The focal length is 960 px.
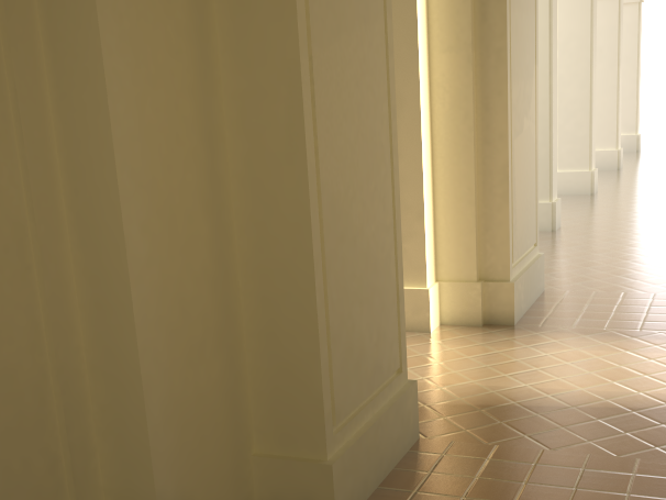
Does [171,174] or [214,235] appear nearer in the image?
[171,174]

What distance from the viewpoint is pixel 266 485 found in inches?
210

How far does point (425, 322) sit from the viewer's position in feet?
30.2

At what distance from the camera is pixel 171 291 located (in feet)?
15.1

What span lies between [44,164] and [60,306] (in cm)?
63

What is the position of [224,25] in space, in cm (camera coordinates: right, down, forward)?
(-55, -112, 496)

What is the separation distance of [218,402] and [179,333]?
1.79 ft

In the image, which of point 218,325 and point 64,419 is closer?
point 64,419

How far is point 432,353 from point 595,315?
1931mm

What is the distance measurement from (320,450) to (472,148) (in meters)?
4.57

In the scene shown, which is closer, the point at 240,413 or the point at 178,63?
the point at 178,63

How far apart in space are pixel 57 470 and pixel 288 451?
141cm

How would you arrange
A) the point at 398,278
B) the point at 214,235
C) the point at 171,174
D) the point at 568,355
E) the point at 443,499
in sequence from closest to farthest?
the point at 171,174, the point at 214,235, the point at 443,499, the point at 398,278, the point at 568,355

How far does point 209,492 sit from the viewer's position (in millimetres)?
4920

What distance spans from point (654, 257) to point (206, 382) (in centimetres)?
848

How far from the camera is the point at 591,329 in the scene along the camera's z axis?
900 cm

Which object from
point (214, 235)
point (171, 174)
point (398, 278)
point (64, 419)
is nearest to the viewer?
point (64, 419)

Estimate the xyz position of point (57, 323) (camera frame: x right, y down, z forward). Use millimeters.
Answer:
(-1232, 330, 4275)

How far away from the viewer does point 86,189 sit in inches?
168

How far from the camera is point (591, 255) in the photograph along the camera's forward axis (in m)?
12.4

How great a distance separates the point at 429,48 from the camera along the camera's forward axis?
9072 mm

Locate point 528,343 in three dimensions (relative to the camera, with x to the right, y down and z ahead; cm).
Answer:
(176, 85, 867)

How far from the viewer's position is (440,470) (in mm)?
6005
